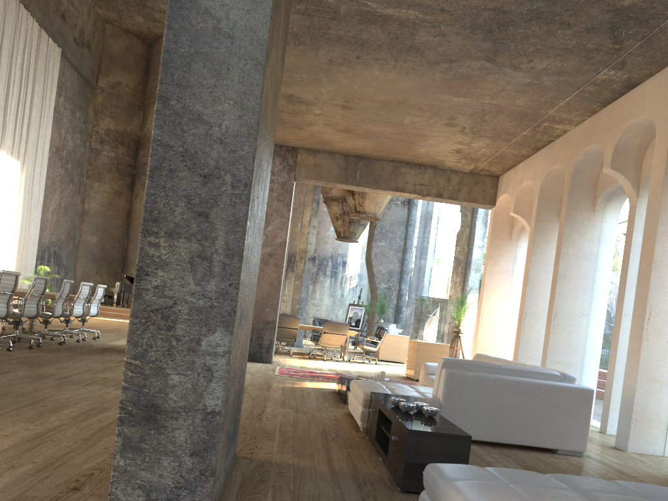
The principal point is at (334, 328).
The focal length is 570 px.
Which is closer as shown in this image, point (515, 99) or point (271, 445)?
point (271, 445)

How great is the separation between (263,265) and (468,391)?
5.93m

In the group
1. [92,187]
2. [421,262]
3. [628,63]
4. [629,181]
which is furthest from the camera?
[421,262]

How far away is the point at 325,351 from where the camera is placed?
12737 millimetres

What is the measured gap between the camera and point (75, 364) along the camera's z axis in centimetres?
687

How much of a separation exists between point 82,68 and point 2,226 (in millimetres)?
8184

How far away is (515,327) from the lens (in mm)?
28241

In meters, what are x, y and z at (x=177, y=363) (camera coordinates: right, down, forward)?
(-0.67, 0.15, 2.47)

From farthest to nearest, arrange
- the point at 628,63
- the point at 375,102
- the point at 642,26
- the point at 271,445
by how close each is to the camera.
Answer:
1. the point at 375,102
2. the point at 628,63
3. the point at 642,26
4. the point at 271,445

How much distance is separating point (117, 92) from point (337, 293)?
12202mm

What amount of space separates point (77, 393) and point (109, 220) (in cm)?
2062

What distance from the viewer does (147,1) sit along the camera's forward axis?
2092cm

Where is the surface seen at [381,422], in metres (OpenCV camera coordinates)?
(0.36, 0.71, 4.29)

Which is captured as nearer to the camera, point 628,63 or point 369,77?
point 628,63

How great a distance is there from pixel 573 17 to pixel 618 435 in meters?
3.97

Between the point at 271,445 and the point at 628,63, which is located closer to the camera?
the point at 271,445

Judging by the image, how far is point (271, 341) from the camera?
10156mm

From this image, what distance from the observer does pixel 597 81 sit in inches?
245

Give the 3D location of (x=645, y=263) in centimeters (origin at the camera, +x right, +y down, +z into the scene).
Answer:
(309, -64, 568)

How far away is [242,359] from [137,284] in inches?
34.3

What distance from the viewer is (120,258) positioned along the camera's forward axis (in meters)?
24.5

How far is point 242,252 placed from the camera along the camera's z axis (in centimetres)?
248

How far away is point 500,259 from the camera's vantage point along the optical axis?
1047 centimetres
